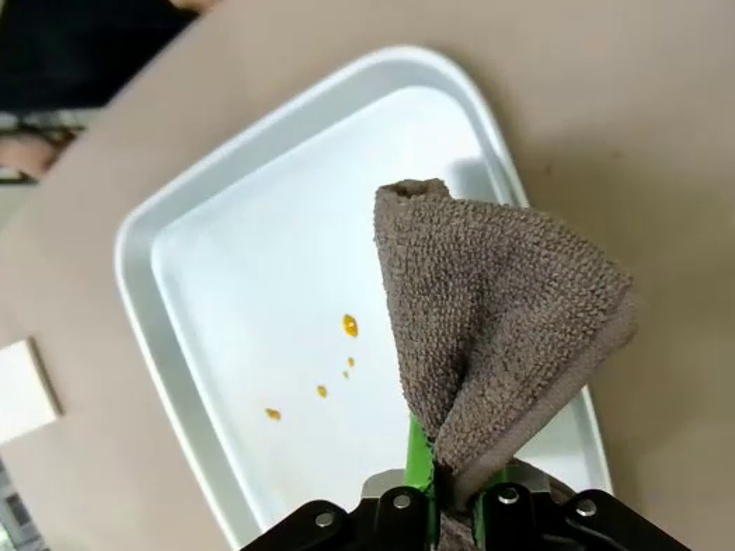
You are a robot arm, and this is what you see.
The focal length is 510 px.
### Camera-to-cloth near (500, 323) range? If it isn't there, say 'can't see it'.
113 mm

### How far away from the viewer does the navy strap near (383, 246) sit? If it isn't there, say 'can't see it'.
can't see it

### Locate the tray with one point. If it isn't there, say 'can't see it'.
(135, 267)

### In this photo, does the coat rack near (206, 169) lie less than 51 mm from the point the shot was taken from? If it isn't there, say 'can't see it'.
can't see it

